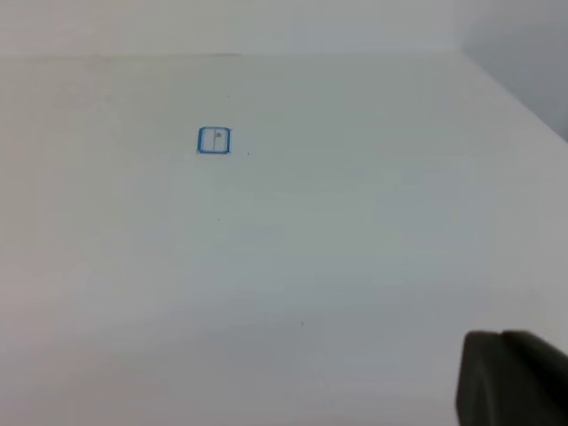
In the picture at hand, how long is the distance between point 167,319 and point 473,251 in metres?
0.183

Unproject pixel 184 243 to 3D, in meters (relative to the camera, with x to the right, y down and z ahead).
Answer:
(-0.057, 0.017, 0.311)

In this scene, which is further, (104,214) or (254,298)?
(104,214)

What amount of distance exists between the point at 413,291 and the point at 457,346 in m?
0.039

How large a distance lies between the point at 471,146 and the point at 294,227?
177 millimetres

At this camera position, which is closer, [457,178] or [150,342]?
[150,342]

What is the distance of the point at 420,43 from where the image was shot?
55.2 cm

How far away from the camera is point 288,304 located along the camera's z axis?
28.4cm

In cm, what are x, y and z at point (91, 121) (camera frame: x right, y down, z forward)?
(-14.2, -6.7, 40.8)

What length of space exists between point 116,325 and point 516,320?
203 mm

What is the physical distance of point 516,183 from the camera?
39.4 cm

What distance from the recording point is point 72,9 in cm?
47.9

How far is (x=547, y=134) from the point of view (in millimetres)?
455

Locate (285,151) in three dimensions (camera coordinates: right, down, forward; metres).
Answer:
(0.001, -0.045, 0.399)

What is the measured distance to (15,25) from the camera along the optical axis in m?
0.479

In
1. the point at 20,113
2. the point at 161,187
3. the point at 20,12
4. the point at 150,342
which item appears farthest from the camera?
the point at 20,12

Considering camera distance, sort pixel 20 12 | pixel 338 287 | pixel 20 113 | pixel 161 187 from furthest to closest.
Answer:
1. pixel 20 12
2. pixel 20 113
3. pixel 161 187
4. pixel 338 287

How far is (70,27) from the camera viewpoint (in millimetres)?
486

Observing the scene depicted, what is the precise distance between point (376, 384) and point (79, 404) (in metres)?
0.129

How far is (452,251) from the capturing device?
0.330m

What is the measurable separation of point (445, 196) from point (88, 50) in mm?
337

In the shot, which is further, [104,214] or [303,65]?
[303,65]

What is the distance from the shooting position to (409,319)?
0.285 metres
